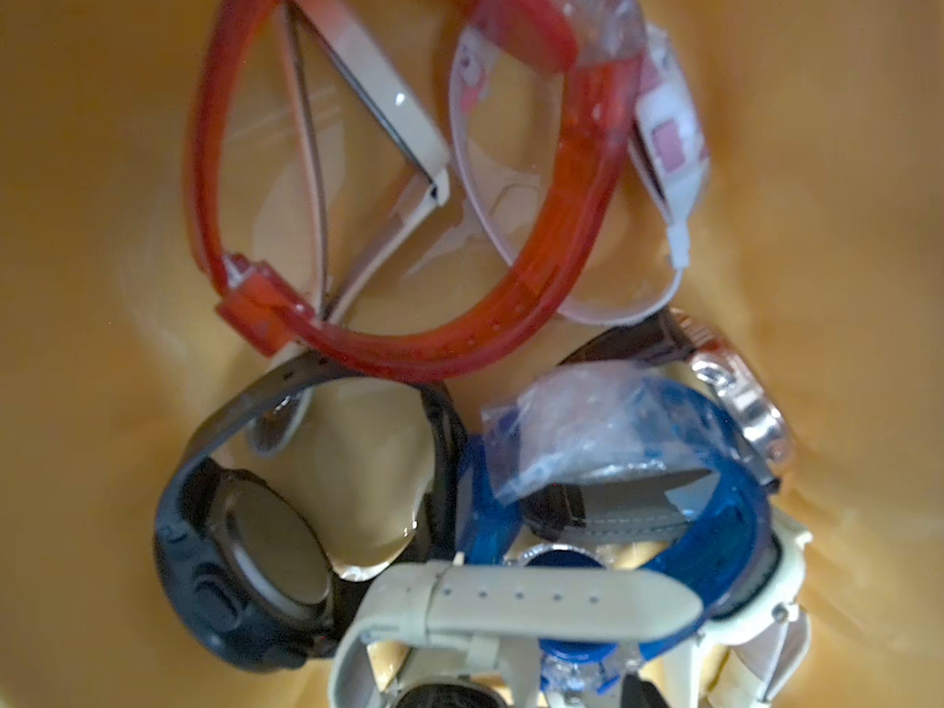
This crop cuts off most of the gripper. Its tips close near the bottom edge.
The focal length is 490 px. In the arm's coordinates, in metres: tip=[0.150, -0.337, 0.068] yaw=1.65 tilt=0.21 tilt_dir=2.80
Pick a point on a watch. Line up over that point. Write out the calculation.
Watch: at (256, 592)
Spot straight below the gripper: (539, 694)
Gap right in the image ≈ -0.060 m
Gap up in the image ≈ 0.012 m
Image right, in the arm's axes = (cos(yaw), sin(yaw)) = (cos(1.65), sin(1.65)) = (-0.079, 0.997)
Image up, in the arm's axes = (-sin(yaw), cos(yaw)) = (-0.997, -0.079)
Move = gap right × image right + gap up × image up = -0.060 × (-0.079, 0.997) + 0.012 × (-0.997, -0.079) = (-0.007, -0.061) m
New position = tip + move = (0.150, -0.337) + (-0.007, -0.061) = (0.143, -0.398) m
Distance to move = √((-0.007)² + (-0.061)²) = 0.061 m
Lined up before the move (within 0.02 m)? 0.061 ≥ 0.02, so no
